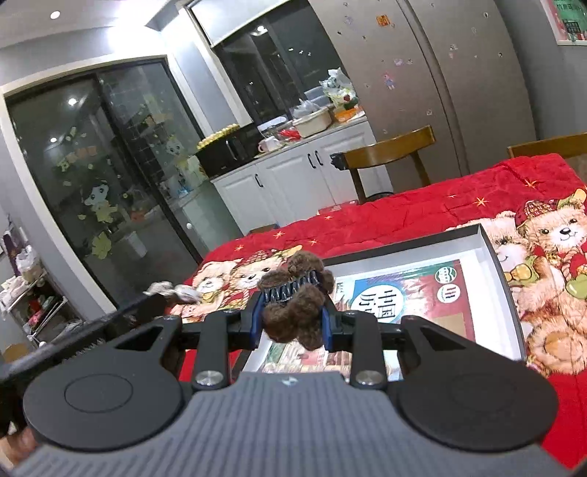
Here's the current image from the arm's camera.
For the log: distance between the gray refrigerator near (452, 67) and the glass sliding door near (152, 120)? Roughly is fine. They're about 2.17 m apart.
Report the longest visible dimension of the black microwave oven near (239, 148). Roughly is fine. 0.57 m end to end.
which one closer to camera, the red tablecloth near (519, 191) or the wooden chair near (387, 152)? It's the red tablecloth.
